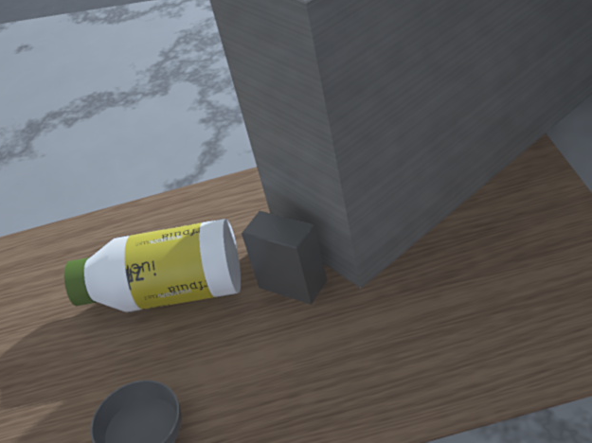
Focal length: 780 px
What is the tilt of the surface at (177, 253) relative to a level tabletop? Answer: around 28 degrees
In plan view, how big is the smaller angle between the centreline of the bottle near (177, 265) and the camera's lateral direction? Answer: around 3 degrees
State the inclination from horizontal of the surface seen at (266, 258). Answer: around 90 degrees
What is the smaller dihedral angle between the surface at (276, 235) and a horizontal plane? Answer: around 0 degrees
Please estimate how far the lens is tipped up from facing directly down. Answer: around 48 degrees
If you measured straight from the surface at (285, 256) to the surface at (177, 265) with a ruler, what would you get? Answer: around 6.8cm
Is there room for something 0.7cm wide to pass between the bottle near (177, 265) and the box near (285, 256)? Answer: yes
